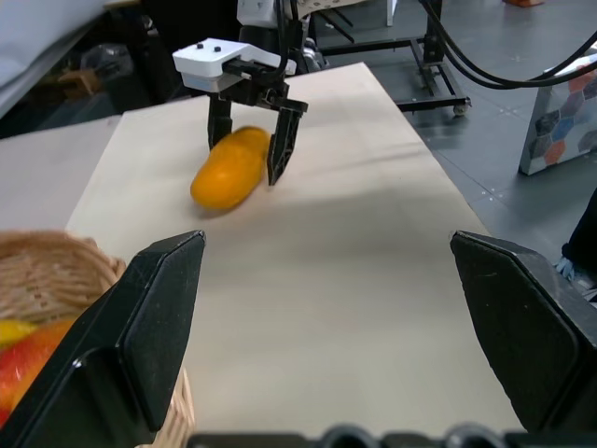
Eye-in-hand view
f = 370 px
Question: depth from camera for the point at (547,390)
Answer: 6.4 centimetres.

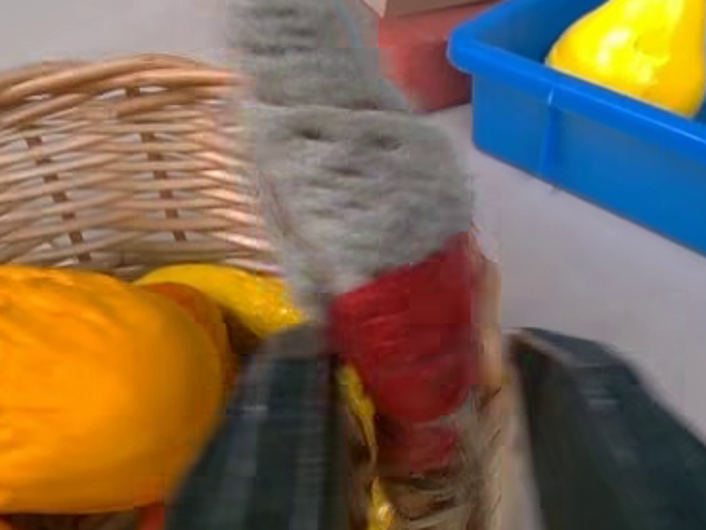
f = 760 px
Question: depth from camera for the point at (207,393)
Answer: 16.5 centimetres.

